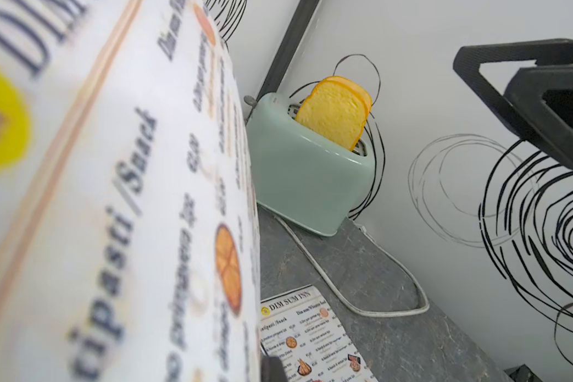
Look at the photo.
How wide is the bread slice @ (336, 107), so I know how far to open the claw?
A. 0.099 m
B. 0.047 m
A.
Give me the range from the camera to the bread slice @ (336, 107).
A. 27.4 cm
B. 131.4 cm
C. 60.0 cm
C.
